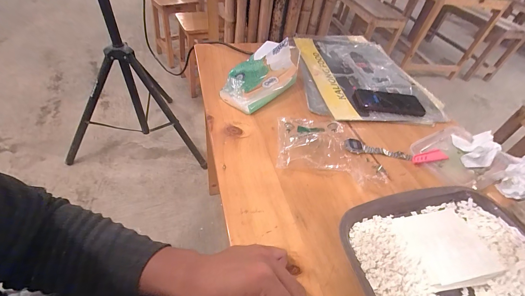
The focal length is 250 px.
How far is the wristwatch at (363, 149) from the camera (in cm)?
48.7
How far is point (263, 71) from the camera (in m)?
0.522
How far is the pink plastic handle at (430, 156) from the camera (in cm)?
48.9
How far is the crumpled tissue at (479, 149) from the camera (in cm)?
50.2
